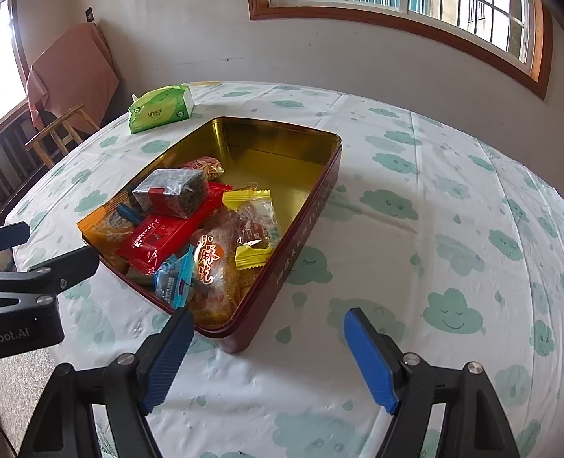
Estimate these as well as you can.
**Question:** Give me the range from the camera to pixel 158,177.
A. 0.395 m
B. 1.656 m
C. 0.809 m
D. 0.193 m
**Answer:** D

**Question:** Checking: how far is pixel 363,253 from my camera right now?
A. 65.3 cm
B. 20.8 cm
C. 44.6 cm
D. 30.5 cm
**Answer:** B

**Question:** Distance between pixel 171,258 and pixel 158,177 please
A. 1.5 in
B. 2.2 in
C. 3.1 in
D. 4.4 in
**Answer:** C

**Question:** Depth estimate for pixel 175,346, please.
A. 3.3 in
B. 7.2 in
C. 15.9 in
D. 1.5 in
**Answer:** A

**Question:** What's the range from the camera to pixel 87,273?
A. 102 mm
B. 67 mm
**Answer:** A

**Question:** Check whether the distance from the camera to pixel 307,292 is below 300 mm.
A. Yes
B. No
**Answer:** A

